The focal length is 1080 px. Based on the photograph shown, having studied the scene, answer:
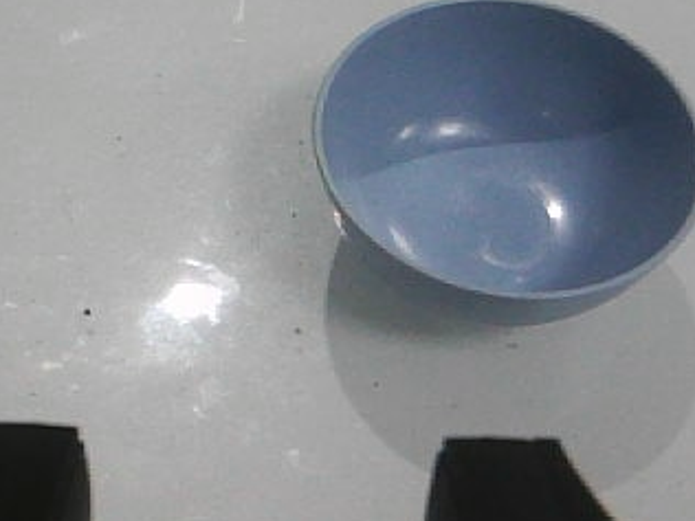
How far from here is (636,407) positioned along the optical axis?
15.17 inches

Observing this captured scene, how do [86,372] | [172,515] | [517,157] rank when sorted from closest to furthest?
1. [172,515]
2. [86,372]
3. [517,157]

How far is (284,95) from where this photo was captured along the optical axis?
1.492ft

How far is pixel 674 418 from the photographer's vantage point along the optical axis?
38.4cm

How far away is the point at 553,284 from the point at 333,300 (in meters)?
0.080

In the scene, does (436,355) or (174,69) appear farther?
(174,69)

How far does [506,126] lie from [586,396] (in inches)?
4.54

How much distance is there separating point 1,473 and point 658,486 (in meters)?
0.304

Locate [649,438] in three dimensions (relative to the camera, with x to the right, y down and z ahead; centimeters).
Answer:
(10.3, 6.1, 37.9)

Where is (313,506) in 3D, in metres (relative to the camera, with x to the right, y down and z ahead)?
(-0.011, 0.081, 0.355)

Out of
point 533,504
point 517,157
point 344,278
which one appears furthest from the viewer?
point 517,157

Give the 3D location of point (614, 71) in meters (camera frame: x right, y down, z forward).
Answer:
(0.100, -0.071, 0.414)

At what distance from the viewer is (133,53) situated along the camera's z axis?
462 millimetres

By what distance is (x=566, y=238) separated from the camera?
1.369 feet

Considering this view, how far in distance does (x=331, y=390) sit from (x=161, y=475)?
66mm

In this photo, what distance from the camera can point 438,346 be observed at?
39.4cm

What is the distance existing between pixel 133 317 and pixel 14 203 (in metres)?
0.072

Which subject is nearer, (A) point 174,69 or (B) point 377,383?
(B) point 377,383

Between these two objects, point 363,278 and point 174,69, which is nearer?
point 363,278

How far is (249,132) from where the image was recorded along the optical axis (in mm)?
442

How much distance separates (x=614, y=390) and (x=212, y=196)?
167mm

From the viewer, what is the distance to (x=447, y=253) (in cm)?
41.2

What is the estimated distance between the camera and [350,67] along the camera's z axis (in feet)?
1.304
